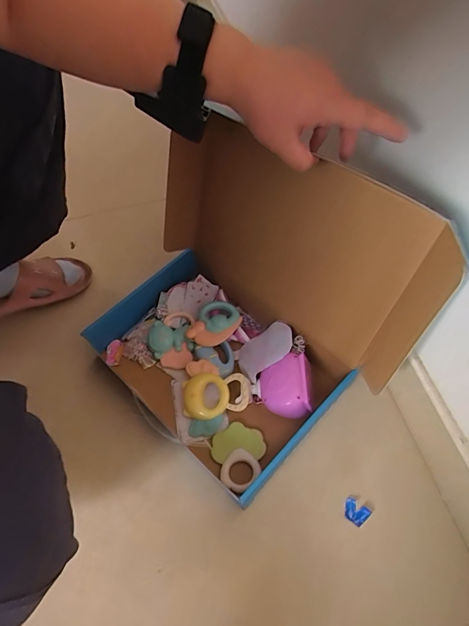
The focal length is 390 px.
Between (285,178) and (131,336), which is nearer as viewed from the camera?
(285,178)

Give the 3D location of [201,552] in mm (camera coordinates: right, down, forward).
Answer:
(-41, 302, 484)

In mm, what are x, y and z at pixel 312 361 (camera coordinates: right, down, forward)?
(121, 75, 597)

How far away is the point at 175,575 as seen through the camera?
0.470m

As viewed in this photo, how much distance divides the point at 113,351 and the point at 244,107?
0.436 meters

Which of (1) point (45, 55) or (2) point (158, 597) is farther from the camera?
(2) point (158, 597)

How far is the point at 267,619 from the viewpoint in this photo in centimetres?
44.1

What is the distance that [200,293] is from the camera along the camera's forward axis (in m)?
0.657

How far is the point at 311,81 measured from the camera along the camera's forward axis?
30.3cm

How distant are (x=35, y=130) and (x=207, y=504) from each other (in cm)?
51.8

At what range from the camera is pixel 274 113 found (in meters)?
0.321

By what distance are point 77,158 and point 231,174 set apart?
398mm

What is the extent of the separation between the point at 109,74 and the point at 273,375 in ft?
1.263

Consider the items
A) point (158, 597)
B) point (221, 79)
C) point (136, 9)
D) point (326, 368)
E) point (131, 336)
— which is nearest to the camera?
point (136, 9)

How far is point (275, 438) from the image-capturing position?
53.7 centimetres

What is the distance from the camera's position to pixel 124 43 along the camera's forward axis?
30.0 cm

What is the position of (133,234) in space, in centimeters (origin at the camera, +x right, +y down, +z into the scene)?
(-21.4, -16.6, 82.8)

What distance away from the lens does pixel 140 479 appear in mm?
533

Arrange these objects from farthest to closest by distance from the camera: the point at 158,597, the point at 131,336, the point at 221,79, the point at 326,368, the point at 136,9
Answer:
the point at 131,336 → the point at 326,368 → the point at 158,597 → the point at 221,79 → the point at 136,9

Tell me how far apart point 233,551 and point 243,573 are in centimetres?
2.7

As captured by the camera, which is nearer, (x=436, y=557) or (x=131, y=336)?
(x=436, y=557)

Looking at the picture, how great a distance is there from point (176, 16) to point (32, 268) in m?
0.498

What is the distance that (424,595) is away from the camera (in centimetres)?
44.2
